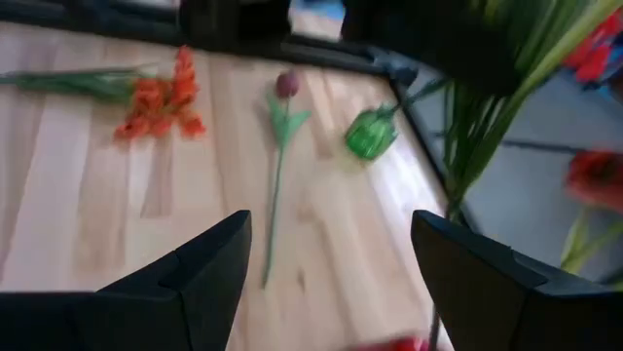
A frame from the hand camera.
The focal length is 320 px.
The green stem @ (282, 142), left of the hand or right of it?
Left
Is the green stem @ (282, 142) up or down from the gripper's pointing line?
Down
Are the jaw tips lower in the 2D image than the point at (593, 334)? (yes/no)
No
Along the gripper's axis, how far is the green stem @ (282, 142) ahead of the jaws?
0.333 m
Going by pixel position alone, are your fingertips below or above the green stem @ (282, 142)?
Below
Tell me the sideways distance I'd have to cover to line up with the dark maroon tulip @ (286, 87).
0.046 m to the left
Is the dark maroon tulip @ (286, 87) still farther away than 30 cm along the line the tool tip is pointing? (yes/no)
Yes
